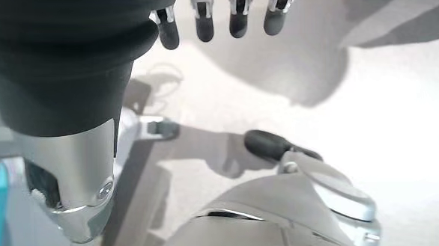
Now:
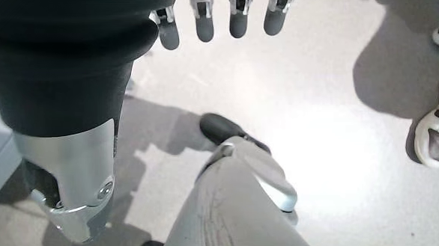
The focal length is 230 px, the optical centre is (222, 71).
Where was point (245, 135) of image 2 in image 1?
[291, 146]
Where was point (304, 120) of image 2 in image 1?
[347, 115]
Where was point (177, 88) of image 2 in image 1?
[215, 115]
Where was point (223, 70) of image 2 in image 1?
[253, 87]
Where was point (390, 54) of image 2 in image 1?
[420, 24]
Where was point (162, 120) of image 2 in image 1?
[210, 147]
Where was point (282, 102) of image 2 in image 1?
[320, 103]
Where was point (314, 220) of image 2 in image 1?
[388, 216]
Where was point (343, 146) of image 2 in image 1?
[398, 132]
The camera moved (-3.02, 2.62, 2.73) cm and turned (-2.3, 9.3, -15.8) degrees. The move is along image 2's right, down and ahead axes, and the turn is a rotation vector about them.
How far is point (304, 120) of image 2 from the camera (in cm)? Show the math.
Same point in image 1: (347, 115)
Lens distortion: small
Without the rotation = (347, 115) rotated by (2.3, -9.3, 15.8) degrees = (288, 128)
Parallax in x = 288 - 304 = -16 px
Pixels from centre = 288 - 222 = 66 px
Depth = (focal length * move right - pixels from centre * move ahead) / parallax = (230 * (-3.02) - 66 * 2.73) / (-16) = (-694.6 - 180.18) / (-16) = -874.78 / (-16) = 54.7 cm
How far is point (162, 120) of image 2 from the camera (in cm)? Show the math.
Same point in image 1: (210, 147)
Lens distortion: small
Without the rotation = (210, 147) rotated by (2.3, -9.3, 15.8) degrees = (153, 128)
Parallax in x = 153 - 162 = -9 px, too small to triangulate
Estimated depth: about 58.1 cm
